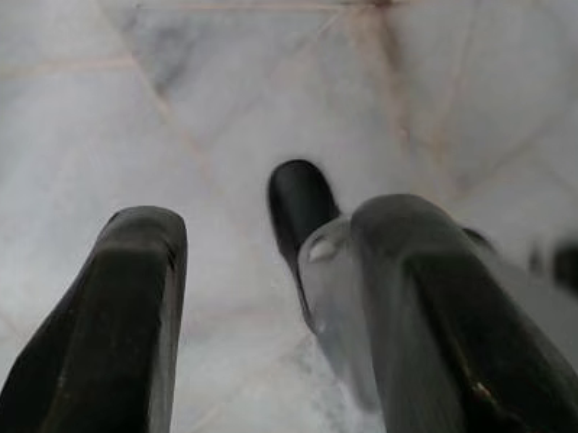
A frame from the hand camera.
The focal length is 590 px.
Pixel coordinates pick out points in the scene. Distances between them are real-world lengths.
Distance between the spot at pixel (454, 170) and the spot at pixel (158, 26) please
Reply in plain English.
The straight-line distance between the spot at pixel (454, 170) and the spot at pixel (158, 26) is 350 mm.
Tell me the distance from the viewpoint to the spot at pixel (509, 49). Reply in plain English.
The camera depth at the spot at pixel (509, 49) is 633 mm.
From where this photo was taken, how far away is the spot at pixel (157, 144)? Reply in plain English.
The spot at pixel (157, 144) appears at a camera distance of 610 mm.
The spot at pixel (380, 15) is less than 310 mm from camera, true? Answer yes or no.
No.
The spot at pixel (454, 170) is how far from the camera? Reply in plain English.
The photo places the spot at pixel (454, 170) at a depth of 639 mm.
